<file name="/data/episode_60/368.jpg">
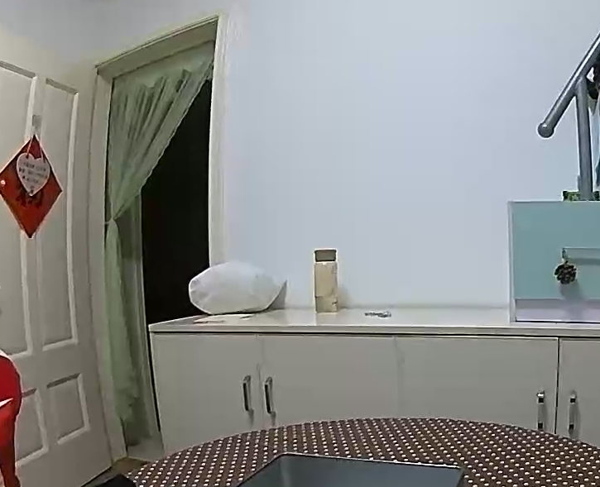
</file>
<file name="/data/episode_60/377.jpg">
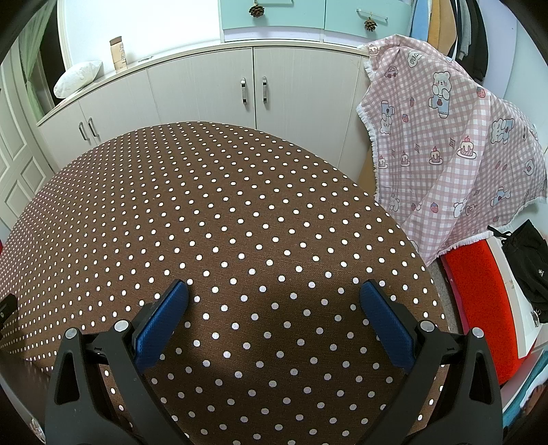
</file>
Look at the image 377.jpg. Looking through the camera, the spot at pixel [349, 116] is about 0.72 metres away.
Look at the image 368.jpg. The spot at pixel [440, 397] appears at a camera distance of 1.09 metres.
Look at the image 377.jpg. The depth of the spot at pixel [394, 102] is 0.55 metres.
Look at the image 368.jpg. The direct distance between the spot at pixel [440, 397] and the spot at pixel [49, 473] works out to 1.75 metres.
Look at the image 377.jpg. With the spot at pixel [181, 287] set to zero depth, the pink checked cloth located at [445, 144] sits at 0.28 metres.
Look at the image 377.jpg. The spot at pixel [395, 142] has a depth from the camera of 0.61 metres.
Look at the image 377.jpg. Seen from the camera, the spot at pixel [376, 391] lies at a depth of 0.07 metres.
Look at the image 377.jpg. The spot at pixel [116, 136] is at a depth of 0.66 metres.
